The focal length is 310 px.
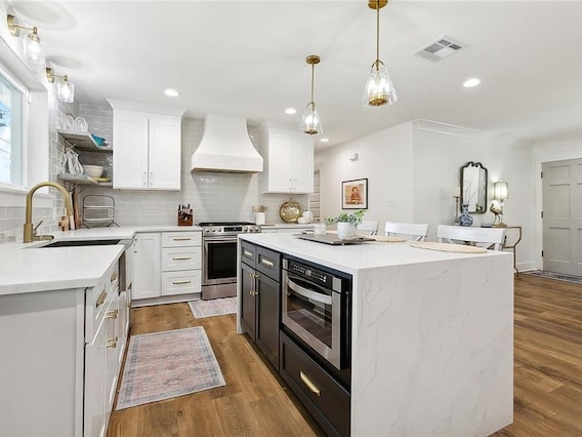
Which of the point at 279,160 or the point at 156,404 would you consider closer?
the point at 156,404

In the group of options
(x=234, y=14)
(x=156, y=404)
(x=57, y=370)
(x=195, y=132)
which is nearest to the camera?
(x=57, y=370)

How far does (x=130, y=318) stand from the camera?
3112 millimetres

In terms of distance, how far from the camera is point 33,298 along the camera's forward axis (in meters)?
1.00

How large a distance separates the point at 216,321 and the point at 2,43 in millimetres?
2686

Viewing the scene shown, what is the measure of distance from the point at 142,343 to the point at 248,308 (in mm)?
957

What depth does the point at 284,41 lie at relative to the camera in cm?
251

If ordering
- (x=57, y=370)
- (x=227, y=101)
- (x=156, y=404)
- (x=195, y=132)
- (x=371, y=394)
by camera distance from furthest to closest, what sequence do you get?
1. (x=195, y=132)
2. (x=227, y=101)
3. (x=156, y=404)
4. (x=371, y=394)
5. (x=57, y=370)

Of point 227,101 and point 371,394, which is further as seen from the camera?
point 227,101

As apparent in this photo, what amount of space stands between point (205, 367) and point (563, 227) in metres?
6.75

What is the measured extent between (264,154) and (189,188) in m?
1.25

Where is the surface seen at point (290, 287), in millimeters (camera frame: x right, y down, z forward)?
(-2, 408, 1832)

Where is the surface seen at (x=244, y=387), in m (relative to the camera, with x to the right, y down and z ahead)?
(-0.30, 1.09, 2.02)

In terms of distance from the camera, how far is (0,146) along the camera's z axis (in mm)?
2333

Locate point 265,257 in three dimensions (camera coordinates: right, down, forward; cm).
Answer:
(-18, 28, 219)

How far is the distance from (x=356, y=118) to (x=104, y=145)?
11.2 ft

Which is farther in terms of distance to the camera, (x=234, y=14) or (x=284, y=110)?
(x=284, y=110)

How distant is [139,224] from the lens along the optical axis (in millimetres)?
4330

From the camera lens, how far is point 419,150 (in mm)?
4649

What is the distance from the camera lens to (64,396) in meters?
1.04

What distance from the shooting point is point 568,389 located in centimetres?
198

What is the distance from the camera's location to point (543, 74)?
305cm

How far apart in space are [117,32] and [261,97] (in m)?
1.67
